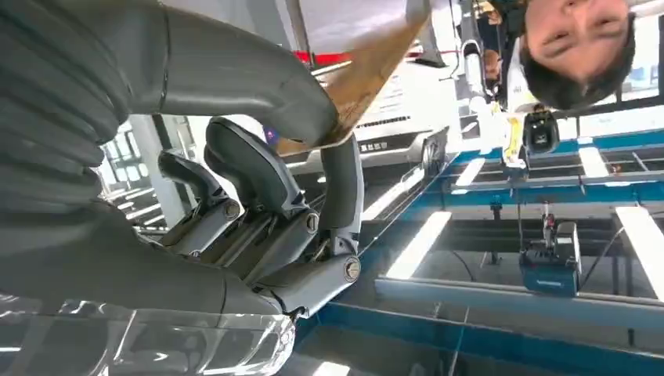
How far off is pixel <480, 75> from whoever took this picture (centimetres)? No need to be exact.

about 176 cm

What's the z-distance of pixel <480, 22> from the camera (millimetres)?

about 1728 mm

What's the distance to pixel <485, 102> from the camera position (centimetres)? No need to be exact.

about 180 cm

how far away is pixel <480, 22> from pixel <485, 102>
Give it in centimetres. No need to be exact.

about 40 cm

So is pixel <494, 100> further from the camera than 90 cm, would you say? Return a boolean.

true

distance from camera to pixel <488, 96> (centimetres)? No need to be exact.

about 179 cm

